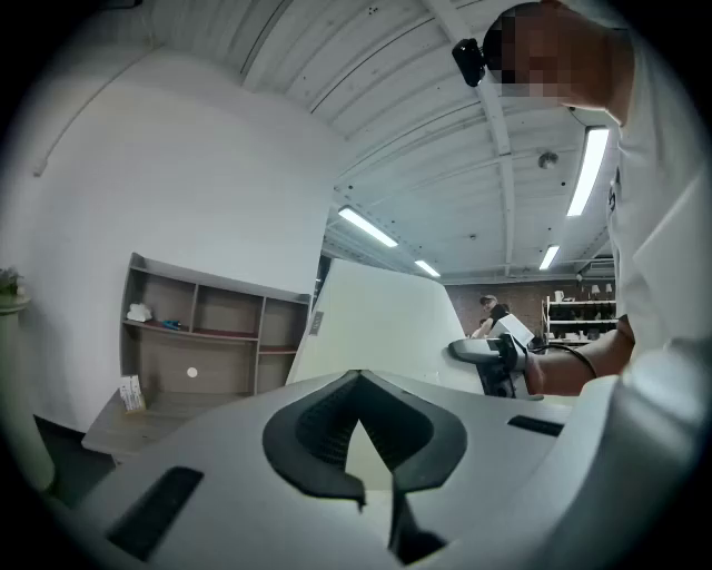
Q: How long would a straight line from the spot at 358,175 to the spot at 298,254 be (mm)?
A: 1503 millimeters
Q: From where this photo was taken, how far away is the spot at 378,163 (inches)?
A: 65.0 inches
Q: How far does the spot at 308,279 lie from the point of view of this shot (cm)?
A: 106.5 centimeters
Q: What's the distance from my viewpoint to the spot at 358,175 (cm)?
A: 187.7 centimeters
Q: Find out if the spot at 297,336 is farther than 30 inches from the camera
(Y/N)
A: Y
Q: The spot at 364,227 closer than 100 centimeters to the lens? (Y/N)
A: N
